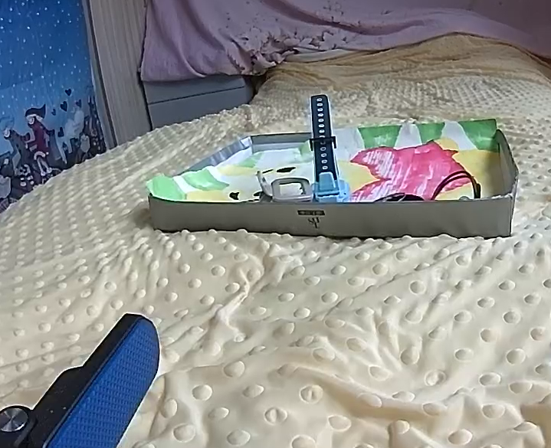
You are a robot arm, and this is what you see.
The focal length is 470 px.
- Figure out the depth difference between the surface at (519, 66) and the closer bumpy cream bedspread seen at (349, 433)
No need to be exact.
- 88 cm
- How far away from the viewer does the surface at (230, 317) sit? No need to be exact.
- 31 cm
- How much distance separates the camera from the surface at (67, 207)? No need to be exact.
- 55 cm
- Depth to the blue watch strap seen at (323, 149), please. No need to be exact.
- 42 cm
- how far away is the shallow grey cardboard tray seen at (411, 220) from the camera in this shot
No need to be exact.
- 35 cm
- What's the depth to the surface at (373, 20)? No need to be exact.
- 146 cm
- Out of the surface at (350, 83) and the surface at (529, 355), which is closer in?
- The surface at (529, 355)
